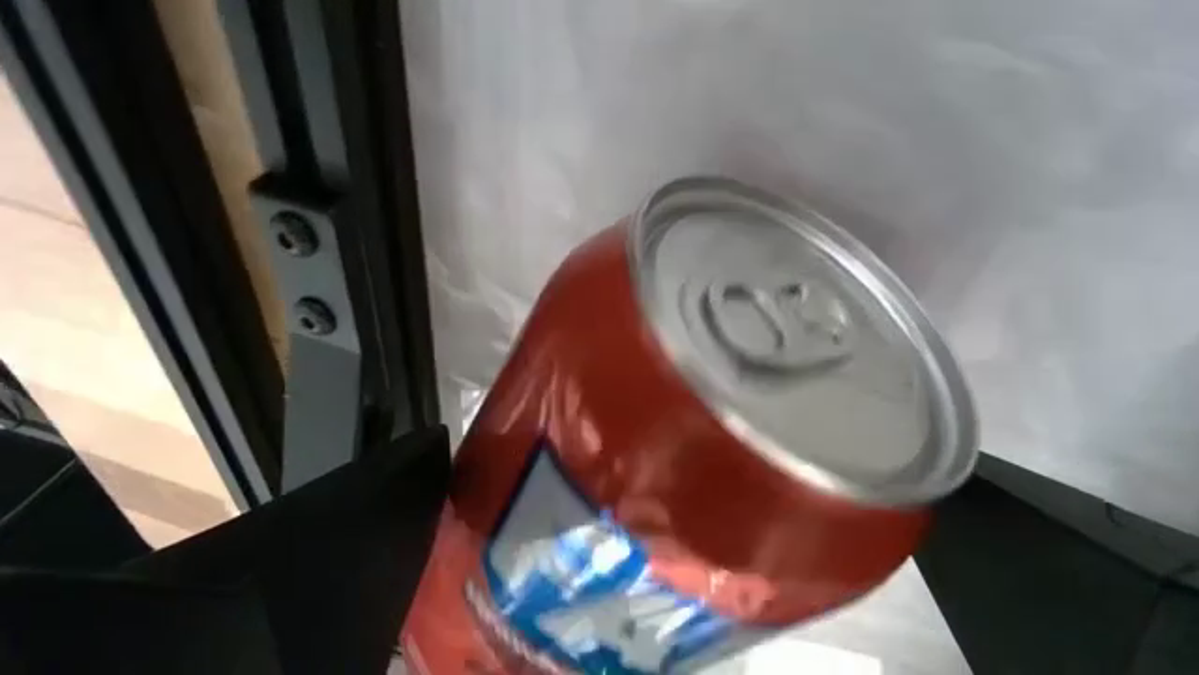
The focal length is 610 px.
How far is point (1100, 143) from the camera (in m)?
0.08
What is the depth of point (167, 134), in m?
0.12
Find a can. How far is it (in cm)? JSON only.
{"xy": [718, 443], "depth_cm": 7.0}
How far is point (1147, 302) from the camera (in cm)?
9.2
